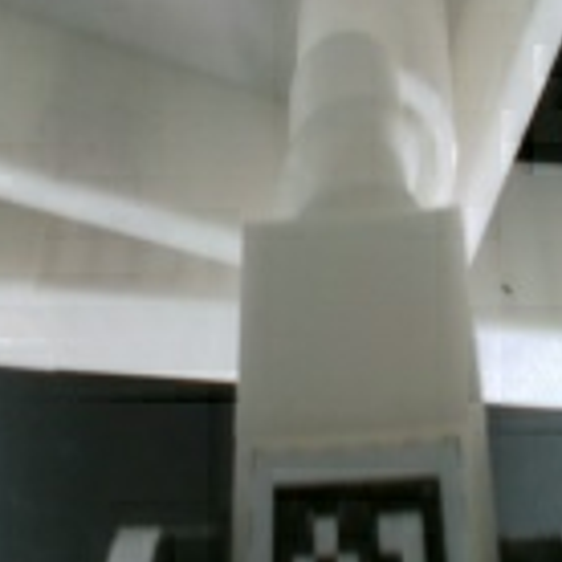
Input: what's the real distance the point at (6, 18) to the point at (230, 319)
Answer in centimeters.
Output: about 6.5 cm
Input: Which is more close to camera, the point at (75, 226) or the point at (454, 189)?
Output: the point at (454, 189)
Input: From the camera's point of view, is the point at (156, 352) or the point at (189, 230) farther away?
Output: the point at (156, 352)
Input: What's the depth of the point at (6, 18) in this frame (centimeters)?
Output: about 15.0 cm
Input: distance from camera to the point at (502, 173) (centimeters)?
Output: about 12.6 cm
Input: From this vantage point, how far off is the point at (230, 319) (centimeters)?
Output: about 15.8 cm
